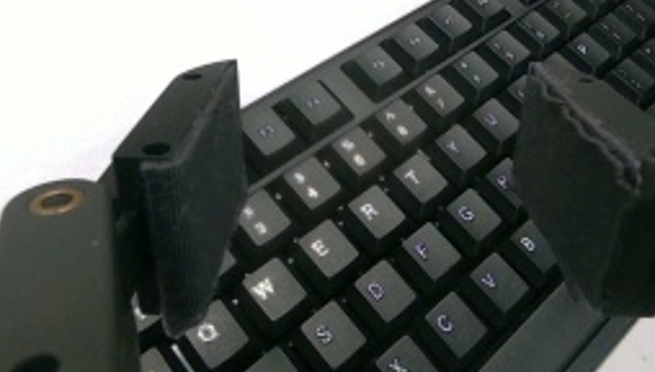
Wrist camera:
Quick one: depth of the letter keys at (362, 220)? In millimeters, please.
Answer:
About 164 millimeters.
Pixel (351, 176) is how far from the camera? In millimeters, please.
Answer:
About 172 millimeters.
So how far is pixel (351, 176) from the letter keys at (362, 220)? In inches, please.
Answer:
About 0.6 inches.
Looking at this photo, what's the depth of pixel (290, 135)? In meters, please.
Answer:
About 0.174 meters.
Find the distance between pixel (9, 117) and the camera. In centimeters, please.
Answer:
About 18.9 centimeters.
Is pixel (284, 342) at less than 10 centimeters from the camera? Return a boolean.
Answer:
False
